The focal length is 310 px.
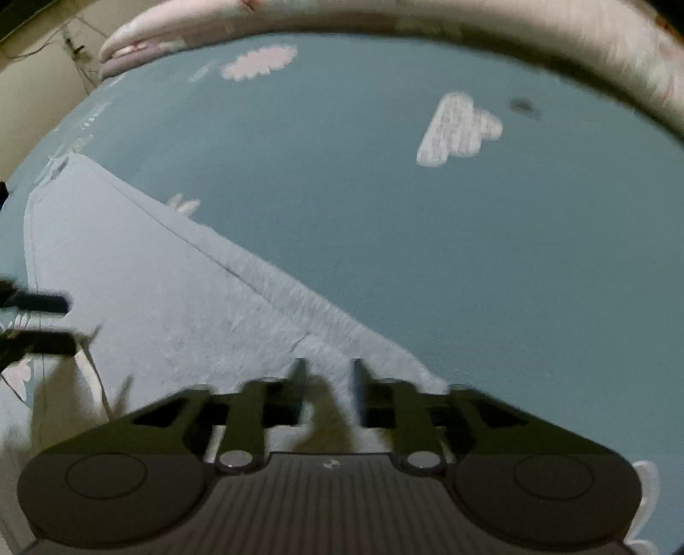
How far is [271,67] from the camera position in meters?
0.411

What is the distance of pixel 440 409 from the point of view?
0.285 ft

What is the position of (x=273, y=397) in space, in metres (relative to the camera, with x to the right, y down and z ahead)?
(-0.018, 0.034, 0.096)

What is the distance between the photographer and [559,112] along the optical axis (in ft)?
0.838

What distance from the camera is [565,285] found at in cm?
17.4

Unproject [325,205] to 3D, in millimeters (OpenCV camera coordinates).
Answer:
(-4, -67, 241)

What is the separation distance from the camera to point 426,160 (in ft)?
0.801

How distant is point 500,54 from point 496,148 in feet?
0.942

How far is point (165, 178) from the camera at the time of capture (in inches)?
12.29

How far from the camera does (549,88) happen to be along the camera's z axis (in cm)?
28.1

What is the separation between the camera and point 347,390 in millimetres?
160

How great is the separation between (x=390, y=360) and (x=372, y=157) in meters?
0.177

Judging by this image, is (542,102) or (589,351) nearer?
(589,351)

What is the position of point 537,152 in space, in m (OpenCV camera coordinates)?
(0.194, -0.131, 0.231)

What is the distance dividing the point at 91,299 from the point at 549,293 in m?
0.390

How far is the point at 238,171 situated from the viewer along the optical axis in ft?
0.932

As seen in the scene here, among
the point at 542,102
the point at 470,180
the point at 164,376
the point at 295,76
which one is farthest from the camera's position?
the point at 295,76

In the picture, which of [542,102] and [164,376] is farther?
[542,102]

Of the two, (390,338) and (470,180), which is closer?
(390,338)

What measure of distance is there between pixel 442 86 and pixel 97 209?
0.459 meters

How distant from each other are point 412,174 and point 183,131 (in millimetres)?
318

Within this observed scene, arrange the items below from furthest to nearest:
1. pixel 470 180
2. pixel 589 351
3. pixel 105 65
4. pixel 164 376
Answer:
pixel 105 65 → pixel 470 180 → pixel 164 376 → pixel 589 351

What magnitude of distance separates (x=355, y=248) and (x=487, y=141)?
0.171m
